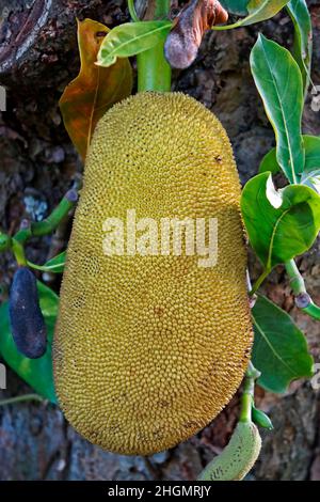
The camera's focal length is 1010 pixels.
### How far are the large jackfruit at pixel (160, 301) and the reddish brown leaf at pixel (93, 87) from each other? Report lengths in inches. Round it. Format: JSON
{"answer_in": 10}

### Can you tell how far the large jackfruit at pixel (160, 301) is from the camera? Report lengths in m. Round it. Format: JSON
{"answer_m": 0.96}

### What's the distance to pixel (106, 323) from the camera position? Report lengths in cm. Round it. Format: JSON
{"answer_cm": 97}

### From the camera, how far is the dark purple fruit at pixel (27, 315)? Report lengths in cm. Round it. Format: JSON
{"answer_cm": 105}

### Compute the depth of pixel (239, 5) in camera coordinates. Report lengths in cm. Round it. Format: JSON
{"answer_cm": 105}

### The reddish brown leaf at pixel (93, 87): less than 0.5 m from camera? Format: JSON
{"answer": false}

